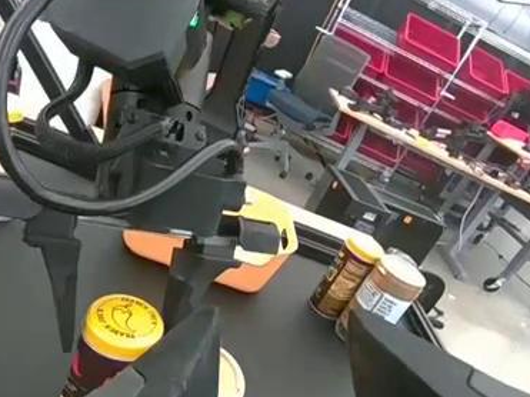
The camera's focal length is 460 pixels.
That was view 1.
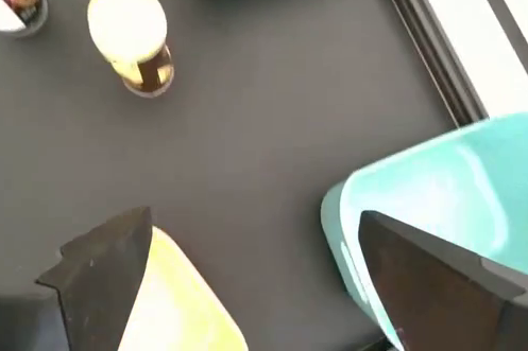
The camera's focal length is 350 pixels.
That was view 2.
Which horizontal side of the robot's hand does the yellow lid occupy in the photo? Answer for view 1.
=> Left
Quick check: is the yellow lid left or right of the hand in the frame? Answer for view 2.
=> Left
